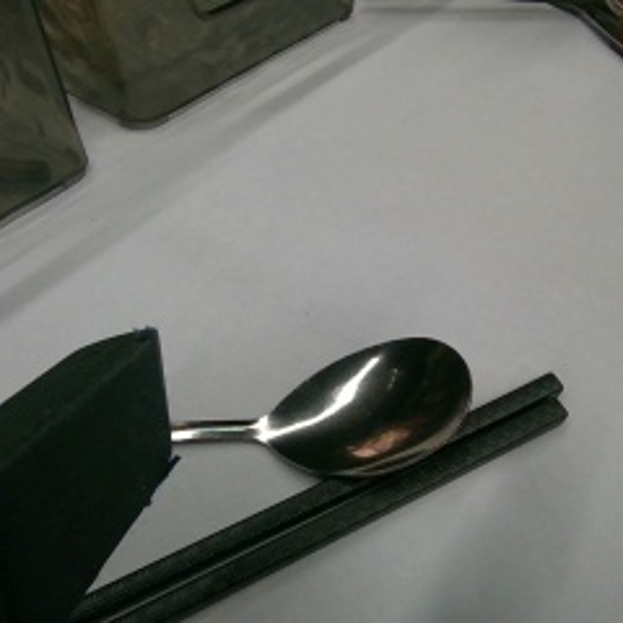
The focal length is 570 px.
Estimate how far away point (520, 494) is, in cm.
14.0
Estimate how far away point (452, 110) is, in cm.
25.4
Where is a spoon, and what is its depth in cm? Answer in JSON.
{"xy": [375, 411], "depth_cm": 13.7}
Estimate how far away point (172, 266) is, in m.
0.175
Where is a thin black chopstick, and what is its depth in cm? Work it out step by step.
Pixel: (253, 549)
Edge pixels: (311, 490), (335, 539)
Span in the image = √((335 - 311)² + (539 - 490)²) = 55 px
Actual span ≈ 1.2 cm
Depth = focal length · actual span / span in the image = 570 · 1.2 / 55 = 12.4 cm
